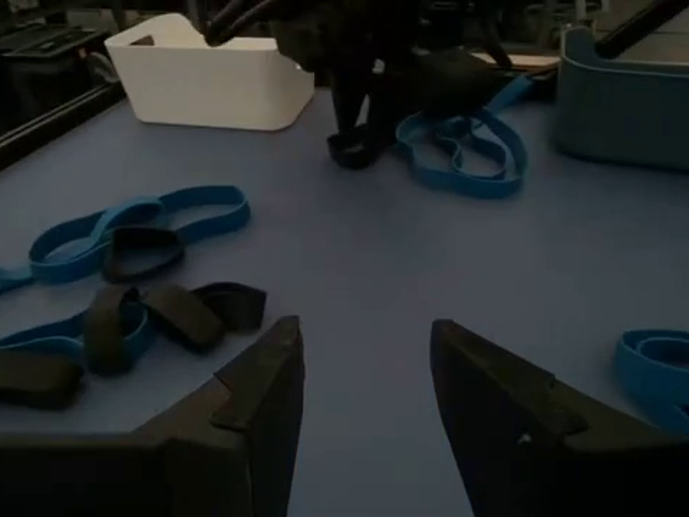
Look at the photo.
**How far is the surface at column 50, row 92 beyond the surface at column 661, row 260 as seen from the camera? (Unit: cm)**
The surface at column 50, row 92 sits 166.5 centimeters further back.

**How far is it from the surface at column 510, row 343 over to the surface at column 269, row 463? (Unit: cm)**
~20.5 centimeters

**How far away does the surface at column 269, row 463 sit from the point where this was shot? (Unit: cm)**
Roughly 7.0 centimeters from the viewpoint.

